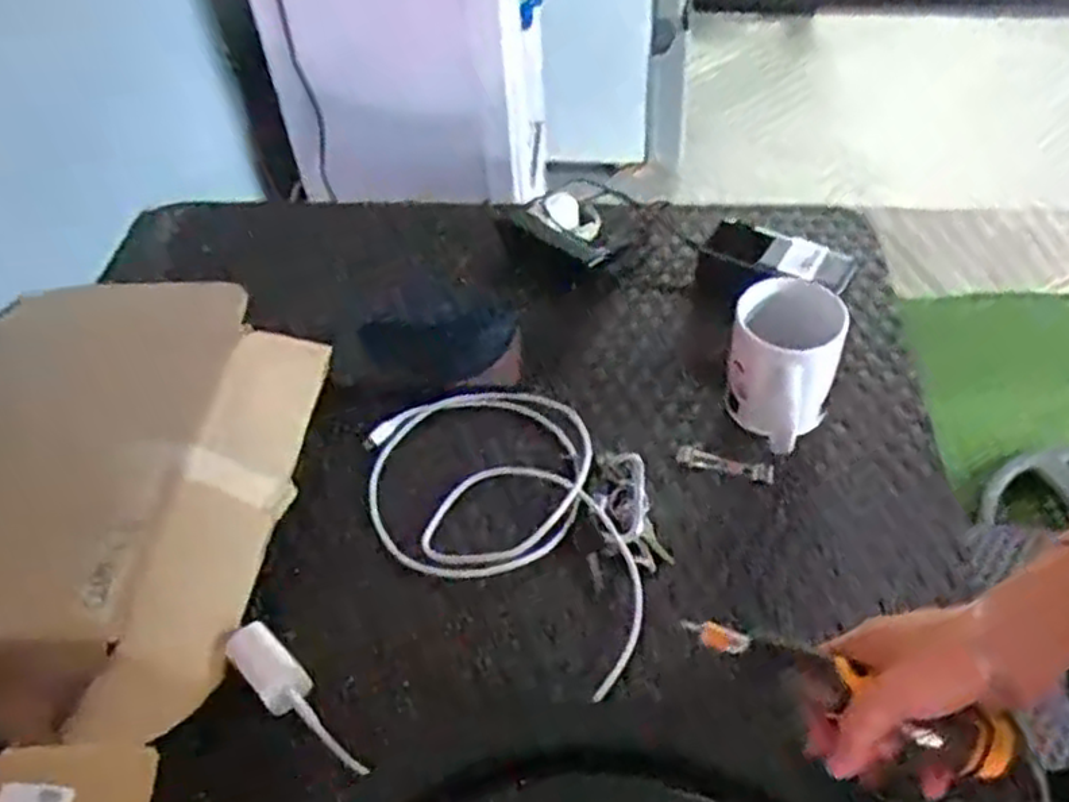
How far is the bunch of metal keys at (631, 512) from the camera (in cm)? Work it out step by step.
Endpoints: (613, 452), (649, 573)
Physical size ≈ 9.3 cm
Size in pixels = sqrt((649 - 613)^2 + (573 - 452)^2) = 126 px
Focal length ≈ 900 px
Depth = focal length * physical size / size in pixels = 900 * 9.3 / 126 = 66.4 cm
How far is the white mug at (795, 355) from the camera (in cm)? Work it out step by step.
Endpoints: (818, 282), (771, 451)
Physical size ≈ 13.4 cm
Size in pixels = sqrt((818 - 771)^2 + (451 - 282)^2) = 175 px
Depth = focal length * physical size / size in pixels = 900 * 13.4 / 175 = 68.9 cm
